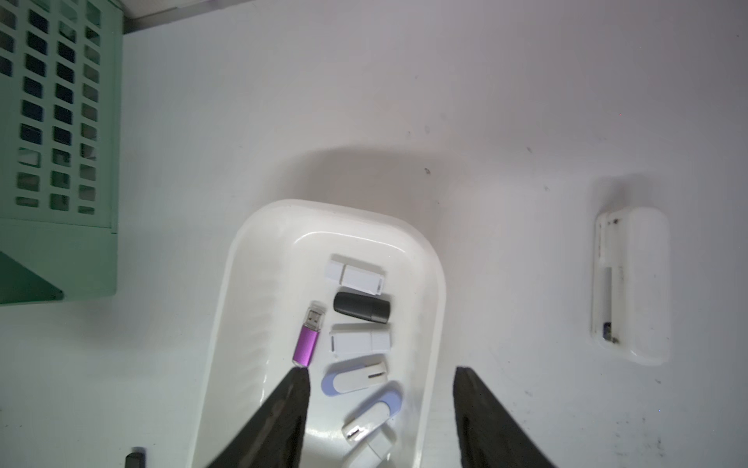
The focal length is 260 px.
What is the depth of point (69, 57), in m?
0.258
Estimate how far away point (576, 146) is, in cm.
23.0
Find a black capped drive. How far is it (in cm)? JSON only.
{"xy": [362, 310], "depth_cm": 23.5}
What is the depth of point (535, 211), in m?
0.230
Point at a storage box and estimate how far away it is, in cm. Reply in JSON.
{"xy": [242, 284], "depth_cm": 21.4}
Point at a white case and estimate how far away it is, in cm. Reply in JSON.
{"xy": [643, 284], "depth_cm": 18.1}
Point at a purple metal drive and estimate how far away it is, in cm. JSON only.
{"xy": [308, 342], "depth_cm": 24.2}
